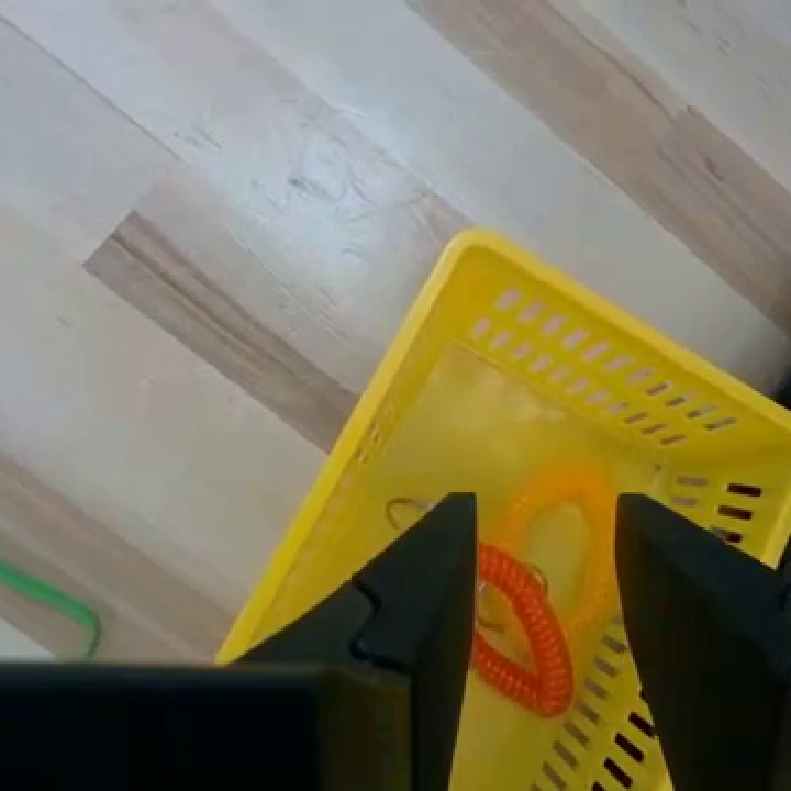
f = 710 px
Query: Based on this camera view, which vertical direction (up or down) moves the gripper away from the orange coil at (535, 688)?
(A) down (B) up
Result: B
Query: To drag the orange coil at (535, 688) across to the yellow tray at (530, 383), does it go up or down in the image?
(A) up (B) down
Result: A
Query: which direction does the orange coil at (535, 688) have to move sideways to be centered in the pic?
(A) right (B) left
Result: B
